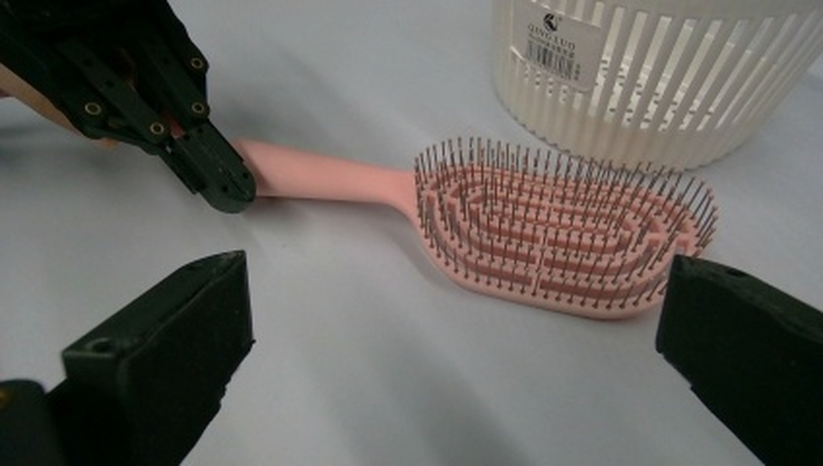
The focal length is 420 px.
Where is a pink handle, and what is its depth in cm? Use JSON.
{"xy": [296, 173], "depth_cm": 20.7}
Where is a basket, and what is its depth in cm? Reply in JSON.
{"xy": [643, 82], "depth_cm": 18.2}
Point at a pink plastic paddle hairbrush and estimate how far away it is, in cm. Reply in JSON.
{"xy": [556, 230], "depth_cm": 18.5}
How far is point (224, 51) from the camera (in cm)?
33.6
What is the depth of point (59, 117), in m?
0.19
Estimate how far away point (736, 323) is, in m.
0.07
